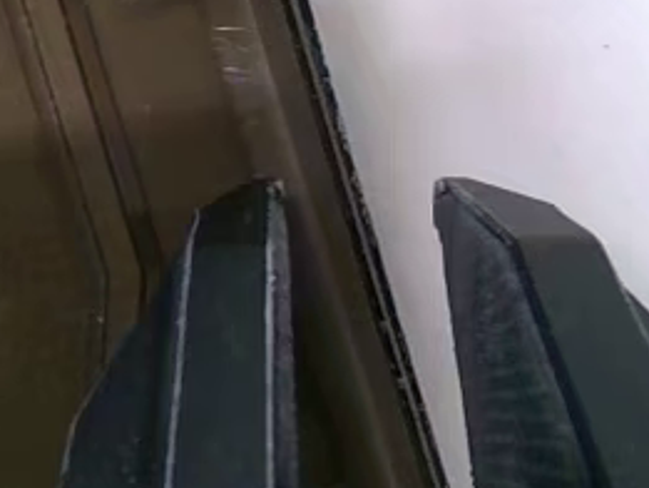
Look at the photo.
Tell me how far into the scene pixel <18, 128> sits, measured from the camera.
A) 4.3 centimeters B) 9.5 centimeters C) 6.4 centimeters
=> B)
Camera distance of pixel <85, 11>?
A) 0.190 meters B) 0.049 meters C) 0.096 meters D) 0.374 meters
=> C)
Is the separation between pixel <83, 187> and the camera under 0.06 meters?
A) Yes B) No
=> B)
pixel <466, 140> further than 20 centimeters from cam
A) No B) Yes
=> A)
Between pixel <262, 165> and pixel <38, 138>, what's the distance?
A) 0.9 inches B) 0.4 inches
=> A)
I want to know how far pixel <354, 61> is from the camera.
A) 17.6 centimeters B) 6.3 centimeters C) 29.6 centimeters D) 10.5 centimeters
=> D)
